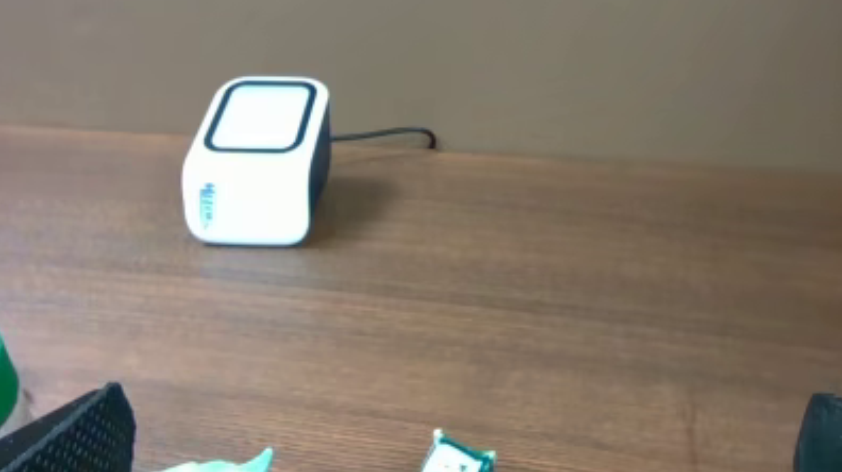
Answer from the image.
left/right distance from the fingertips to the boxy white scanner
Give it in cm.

left: 14.8

